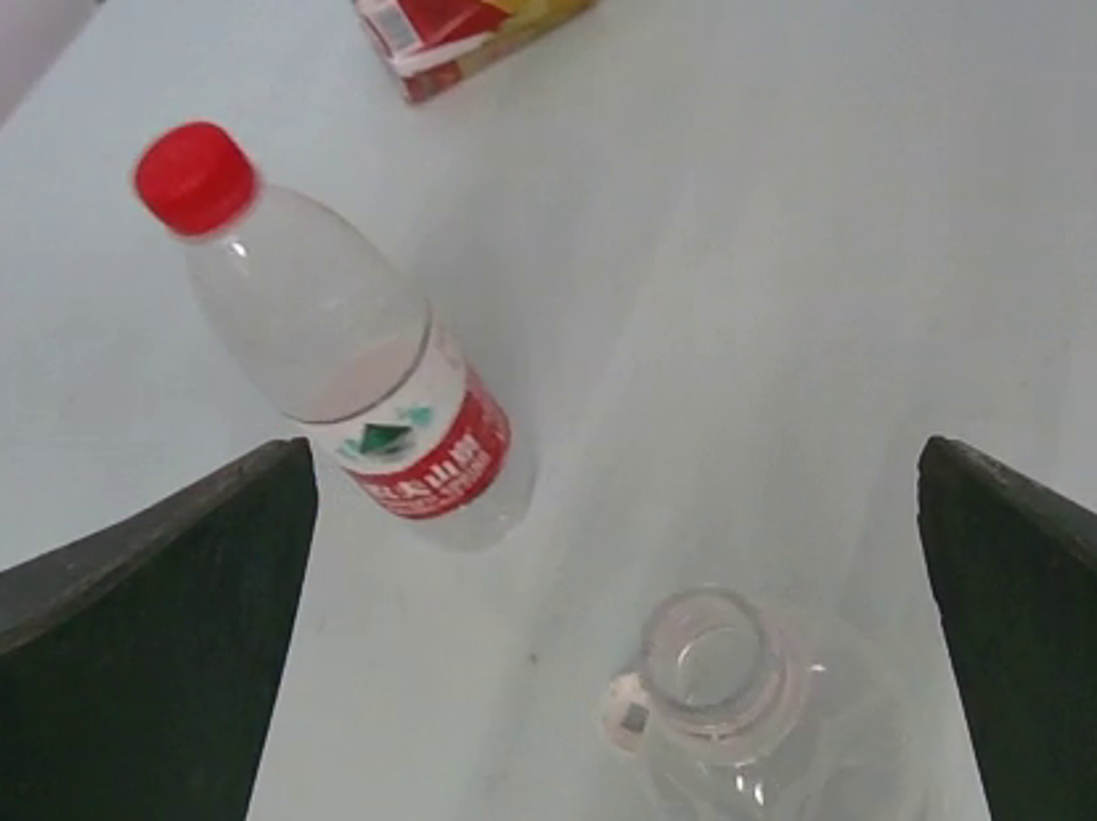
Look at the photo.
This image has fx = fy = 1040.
Q1. In a smallest-to-largest lineup, would putting the bottle at pixel column 324, row 324 after the red cap at pixel column 194, row 178 be a mistake?
[A] yes
[B] no
A1. B

Q2. Which one would leave more free room on a small plate if set down on it, the bottle at pixel column 324, row 324 or the red cap at pixel column 194, row 178?
[A] the red cap
[B] the bottle
A2. A

Q3. Suppose the picture is shown in a mirror. Does the bottle at pixel column 324, row 324 then appear on the left?
[A] no
[B] yes
A3. A

